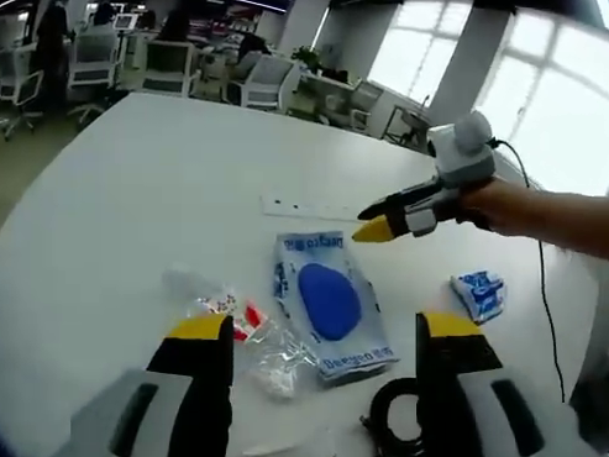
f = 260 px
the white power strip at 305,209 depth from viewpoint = 19 in
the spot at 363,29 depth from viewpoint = 157 in
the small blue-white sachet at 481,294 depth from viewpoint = 15 in
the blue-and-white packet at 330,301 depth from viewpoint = 12 in
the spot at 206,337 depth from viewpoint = 3 in
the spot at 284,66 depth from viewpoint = 82 in
